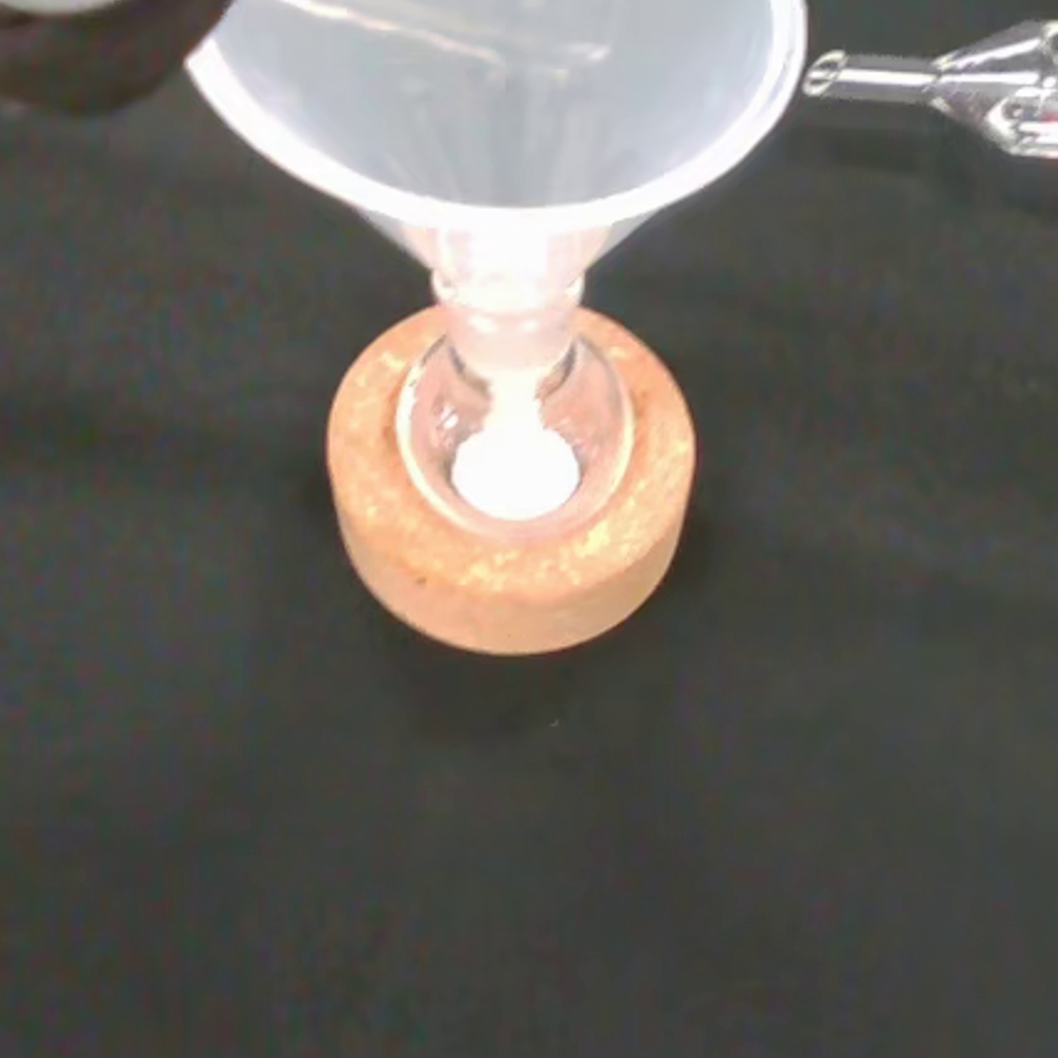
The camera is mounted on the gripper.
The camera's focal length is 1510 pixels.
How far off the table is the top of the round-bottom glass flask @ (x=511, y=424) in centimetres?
Its top is 9.6 centimetres up.
